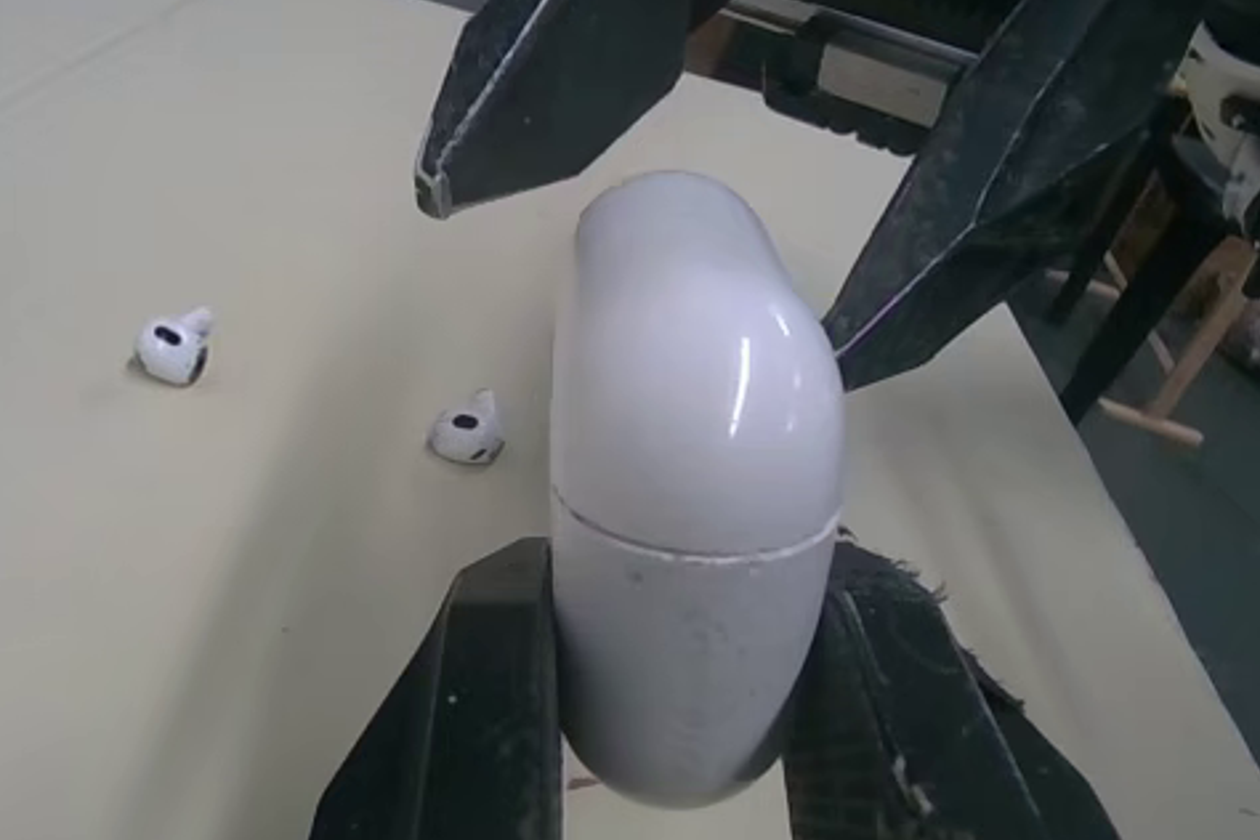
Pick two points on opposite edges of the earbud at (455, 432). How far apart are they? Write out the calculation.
True span ~ 1.7 cm
Opposite edges: (428, 439), (500, 423)
Span in pixels = sqrt((500 - 428)**2 + (439 - 423)**2) = 74 px
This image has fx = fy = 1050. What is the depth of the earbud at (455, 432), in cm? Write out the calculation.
Distance = focal length * true span / span in pixels = 1050 * 1.7 / 74 = 24.1 cm
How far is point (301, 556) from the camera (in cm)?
20.4
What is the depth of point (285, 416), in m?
0.237
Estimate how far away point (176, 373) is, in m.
0.235
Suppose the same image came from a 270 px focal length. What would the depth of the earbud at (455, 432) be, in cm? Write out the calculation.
Distance = focal length * true span / span in pixels = 270 * 1.7 / 74 = 6.2 cm
